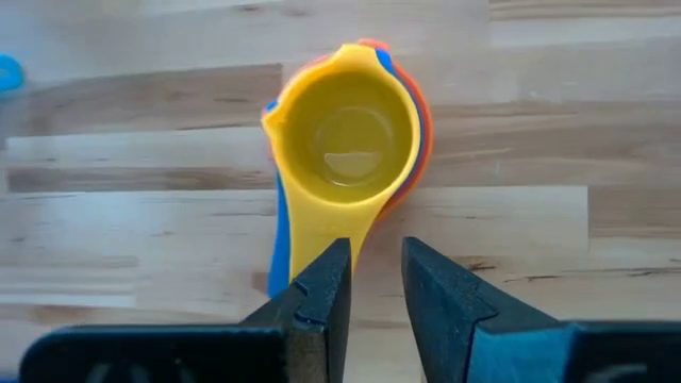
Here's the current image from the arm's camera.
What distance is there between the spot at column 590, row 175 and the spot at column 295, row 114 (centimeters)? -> ~18.2cm
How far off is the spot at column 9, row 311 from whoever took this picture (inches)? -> ~10.7in
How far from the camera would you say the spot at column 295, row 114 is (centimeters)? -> ~17.8cm
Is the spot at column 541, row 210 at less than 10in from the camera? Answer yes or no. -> yes
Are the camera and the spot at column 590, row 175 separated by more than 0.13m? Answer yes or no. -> yes
